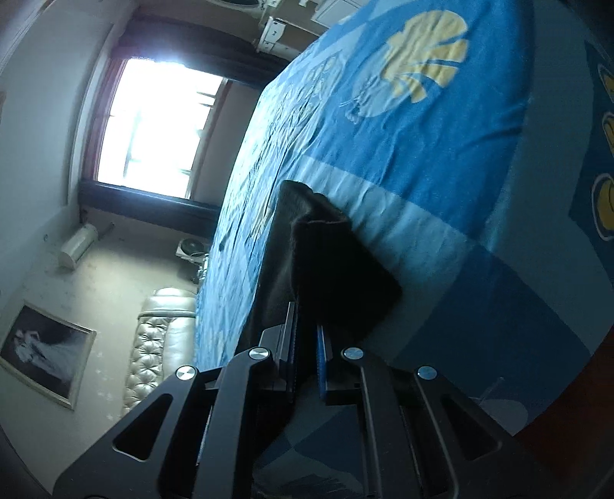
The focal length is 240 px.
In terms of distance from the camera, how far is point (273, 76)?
7.836 ft

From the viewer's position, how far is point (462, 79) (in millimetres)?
93

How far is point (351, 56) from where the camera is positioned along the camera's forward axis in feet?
0.781

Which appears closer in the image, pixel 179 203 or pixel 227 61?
pixel 227 61

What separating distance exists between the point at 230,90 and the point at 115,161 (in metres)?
2.075

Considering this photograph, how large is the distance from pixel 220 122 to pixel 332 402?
3386 mm

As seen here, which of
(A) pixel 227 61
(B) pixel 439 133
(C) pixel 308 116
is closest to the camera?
(B) pixel 439 133

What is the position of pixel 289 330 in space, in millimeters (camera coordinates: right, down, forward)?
(-8, 35, 95)

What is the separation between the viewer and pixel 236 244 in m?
0.586

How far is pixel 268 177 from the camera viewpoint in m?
0.448

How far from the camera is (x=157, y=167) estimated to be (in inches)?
111.44

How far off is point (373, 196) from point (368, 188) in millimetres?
10

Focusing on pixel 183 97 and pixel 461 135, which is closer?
pixel 461 135

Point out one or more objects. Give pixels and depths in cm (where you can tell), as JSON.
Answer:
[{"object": "window", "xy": [153, 126]}, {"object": "bedspread", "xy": [441, 153], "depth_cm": 11.1}, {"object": "pants", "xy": [330, 269]}]

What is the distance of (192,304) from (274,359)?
2.228 metres

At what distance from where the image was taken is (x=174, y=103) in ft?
8.059

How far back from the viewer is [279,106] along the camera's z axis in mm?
563

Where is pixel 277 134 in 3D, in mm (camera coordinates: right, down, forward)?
(-65, -242, 461)
